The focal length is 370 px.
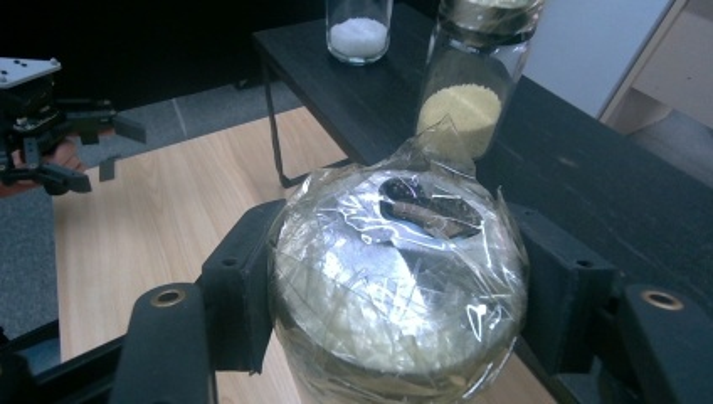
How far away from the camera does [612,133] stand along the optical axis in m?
0.307

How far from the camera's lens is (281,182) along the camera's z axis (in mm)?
600

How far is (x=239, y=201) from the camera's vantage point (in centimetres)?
57.2

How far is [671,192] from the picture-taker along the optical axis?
26.4 centimetres

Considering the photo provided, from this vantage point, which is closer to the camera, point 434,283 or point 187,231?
point 434,283

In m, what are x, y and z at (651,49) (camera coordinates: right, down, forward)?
(1.018, -0.529, 1.245)

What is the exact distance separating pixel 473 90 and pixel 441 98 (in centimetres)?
2.1

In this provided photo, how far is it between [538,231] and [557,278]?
0.53 inches

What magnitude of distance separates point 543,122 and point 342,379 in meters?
0.318

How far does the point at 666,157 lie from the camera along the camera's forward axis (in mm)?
1571

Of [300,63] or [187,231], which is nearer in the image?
[300,63]

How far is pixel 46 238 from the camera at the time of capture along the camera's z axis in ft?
4.158

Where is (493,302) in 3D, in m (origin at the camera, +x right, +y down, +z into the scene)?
(0.027, 0.019, 0.072)

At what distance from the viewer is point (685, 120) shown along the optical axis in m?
1.747

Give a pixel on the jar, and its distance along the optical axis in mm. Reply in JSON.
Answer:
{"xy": [396, 278], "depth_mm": 71}

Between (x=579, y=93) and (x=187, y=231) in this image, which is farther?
(x=579, y=93)

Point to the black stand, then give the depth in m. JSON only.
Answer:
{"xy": [587, 194], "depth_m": 0.261}

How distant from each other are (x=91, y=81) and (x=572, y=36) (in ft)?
6.304

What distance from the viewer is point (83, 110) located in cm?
47.9
